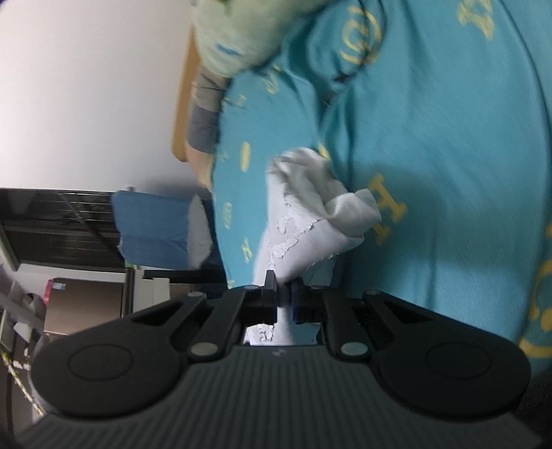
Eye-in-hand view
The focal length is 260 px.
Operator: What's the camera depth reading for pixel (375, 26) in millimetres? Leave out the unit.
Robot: 214
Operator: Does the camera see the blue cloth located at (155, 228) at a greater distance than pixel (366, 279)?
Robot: Yep
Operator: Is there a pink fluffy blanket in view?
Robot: Nope
